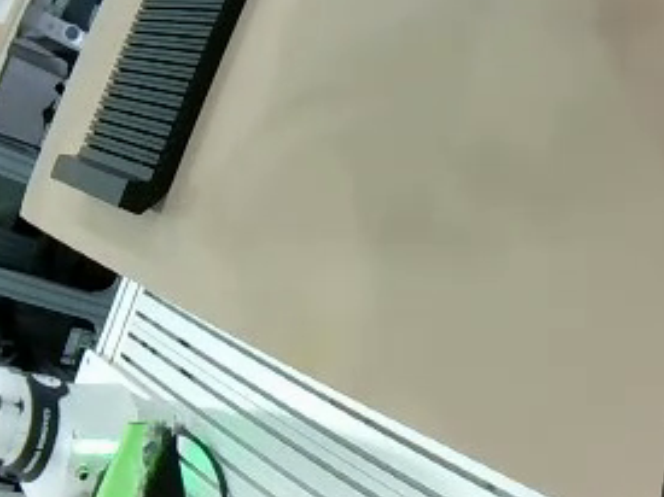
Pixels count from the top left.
The scene depth at the point at column 78, row 6 is two hundred fifty-nine centimetres.
The photo places the point at column 476, row 319 at a depth of fifty-eight centimetres.
For the point at column 32, row 312 versus the point at column 329, row 3, closer to the camera is the point at column 329, row 3.
Between the point at column 332, row 490 and the point at column 607, row 56, the one that lies farther from the camera is the point at column 332, row 490.
